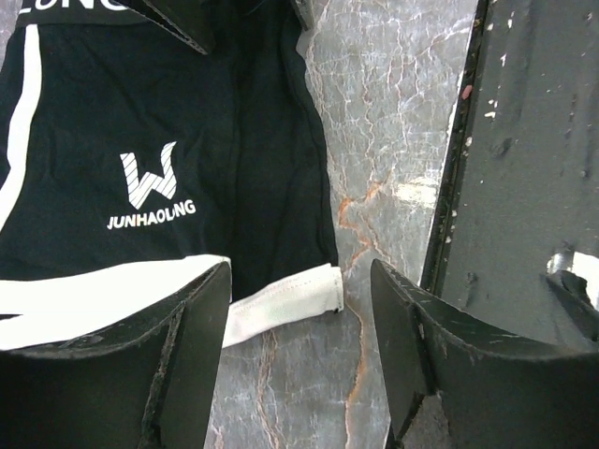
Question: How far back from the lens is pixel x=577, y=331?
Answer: It's about 0.140 m away.

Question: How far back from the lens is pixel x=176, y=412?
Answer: It's about 0.087 m away.

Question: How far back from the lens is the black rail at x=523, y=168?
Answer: It's about 0.153 m away.

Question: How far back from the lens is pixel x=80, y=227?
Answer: It's about 0.190 m away.

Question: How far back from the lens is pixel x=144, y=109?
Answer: It's about 0.190 m away.

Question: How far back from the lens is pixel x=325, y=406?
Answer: It's about 0.162 m away.

